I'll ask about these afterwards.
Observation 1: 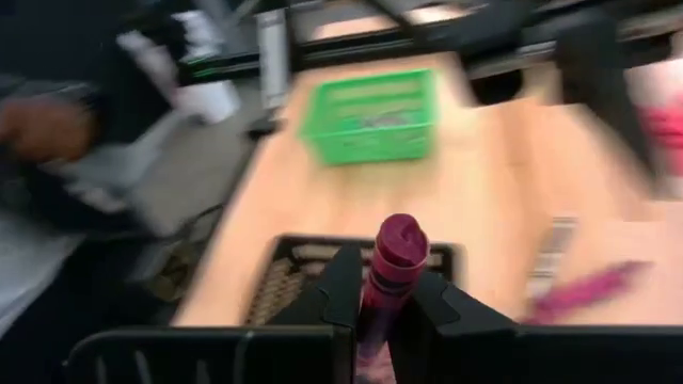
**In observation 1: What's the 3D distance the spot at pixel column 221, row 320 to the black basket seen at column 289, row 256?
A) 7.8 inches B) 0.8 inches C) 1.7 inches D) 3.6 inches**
D) 3.6 inches

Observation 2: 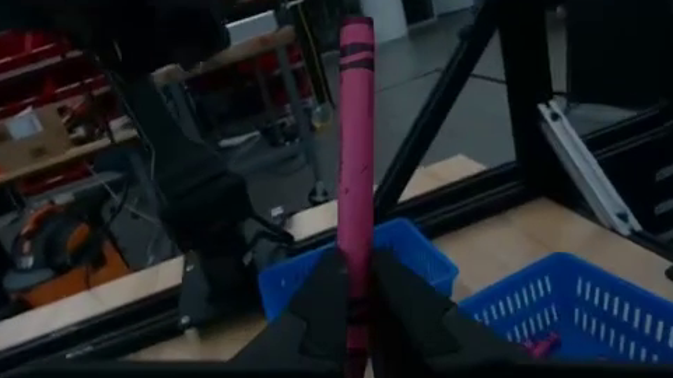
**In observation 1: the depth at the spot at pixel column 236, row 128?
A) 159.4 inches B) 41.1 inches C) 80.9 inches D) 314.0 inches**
C) 80.9 inches

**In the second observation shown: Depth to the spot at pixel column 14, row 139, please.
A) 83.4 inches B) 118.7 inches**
A) 83.4 inches

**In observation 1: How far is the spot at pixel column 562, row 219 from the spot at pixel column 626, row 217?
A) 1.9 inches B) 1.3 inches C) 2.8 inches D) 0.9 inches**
A) 1.9 inches

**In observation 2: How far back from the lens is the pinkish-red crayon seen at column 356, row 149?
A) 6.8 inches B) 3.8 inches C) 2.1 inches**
B) 3.8 inches

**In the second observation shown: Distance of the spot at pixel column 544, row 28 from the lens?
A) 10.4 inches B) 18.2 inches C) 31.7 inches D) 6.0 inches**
B) 18.2 inches

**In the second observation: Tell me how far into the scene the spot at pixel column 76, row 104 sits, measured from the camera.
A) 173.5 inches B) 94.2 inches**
B) 94.2 inches

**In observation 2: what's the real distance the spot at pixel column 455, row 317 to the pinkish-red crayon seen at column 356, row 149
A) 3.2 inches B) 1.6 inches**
B) 1.6 inches

